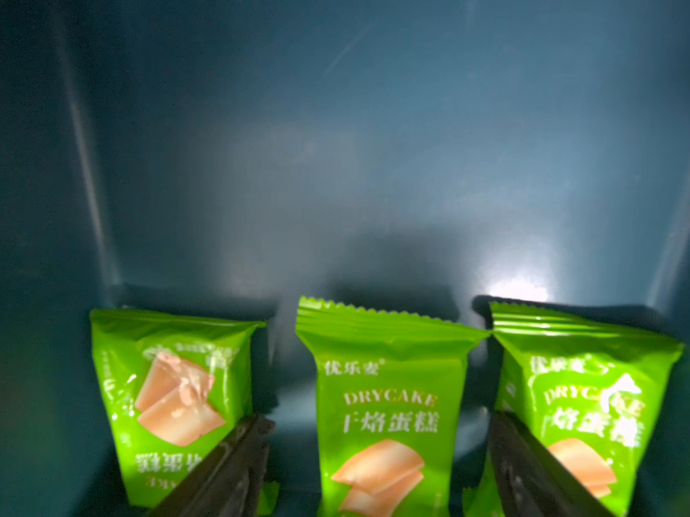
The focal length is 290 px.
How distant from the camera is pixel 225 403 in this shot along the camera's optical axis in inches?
3.47

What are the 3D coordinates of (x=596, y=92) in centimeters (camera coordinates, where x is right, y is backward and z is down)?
(6.9, -7.4, -4.3)

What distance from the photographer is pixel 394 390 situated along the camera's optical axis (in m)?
0.09

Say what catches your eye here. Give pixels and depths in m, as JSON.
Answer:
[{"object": "drawer", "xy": [389, 156], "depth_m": 0.086}]

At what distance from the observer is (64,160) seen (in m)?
0.09

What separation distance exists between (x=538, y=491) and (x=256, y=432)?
6.8 cm

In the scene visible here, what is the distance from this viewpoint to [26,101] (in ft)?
0.28

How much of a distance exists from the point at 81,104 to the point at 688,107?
172 mm

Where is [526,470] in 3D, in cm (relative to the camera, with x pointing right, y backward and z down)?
(4.1, -6.3, 4.5)

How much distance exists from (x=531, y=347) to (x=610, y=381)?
0.072 ft

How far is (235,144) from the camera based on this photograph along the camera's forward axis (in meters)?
0.09

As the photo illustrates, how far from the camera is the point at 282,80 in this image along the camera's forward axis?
0.09m

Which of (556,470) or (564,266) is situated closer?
(556,470)

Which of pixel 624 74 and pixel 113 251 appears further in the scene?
pixel 113 251

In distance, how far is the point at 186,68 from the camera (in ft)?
0.29

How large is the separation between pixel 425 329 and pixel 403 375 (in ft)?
0.05

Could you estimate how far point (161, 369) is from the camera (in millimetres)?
93
